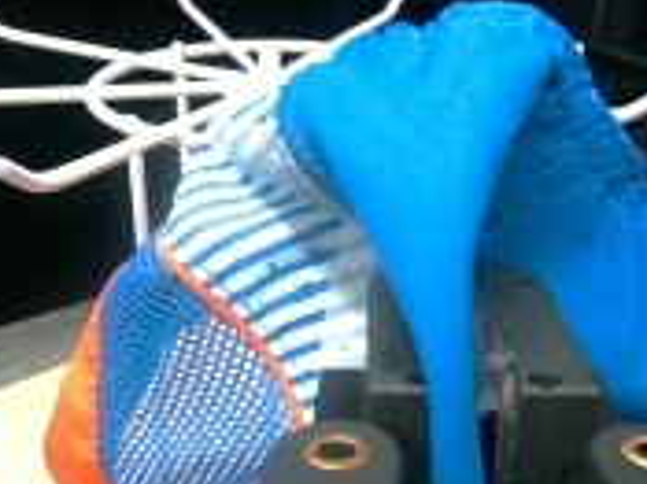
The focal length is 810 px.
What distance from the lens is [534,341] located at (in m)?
0.086

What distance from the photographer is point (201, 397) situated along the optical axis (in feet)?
0.451

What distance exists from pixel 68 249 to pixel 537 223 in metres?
1.634

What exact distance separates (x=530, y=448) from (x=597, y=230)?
0.188ft

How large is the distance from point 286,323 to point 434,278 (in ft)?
0.147

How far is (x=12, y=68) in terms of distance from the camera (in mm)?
1445

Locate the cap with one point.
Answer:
(438, 238)

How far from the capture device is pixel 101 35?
1.512m

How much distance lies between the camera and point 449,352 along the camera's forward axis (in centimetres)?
8.3

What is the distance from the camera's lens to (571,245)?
0.407 ft

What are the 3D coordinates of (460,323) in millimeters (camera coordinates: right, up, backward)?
(15, -9, -84)

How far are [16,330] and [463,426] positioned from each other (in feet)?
5.604

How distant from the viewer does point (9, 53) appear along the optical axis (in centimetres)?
142.9

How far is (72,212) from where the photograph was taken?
1632 millimetres

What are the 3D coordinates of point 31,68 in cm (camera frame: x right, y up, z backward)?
(-51.1, 30.3, -146.2)
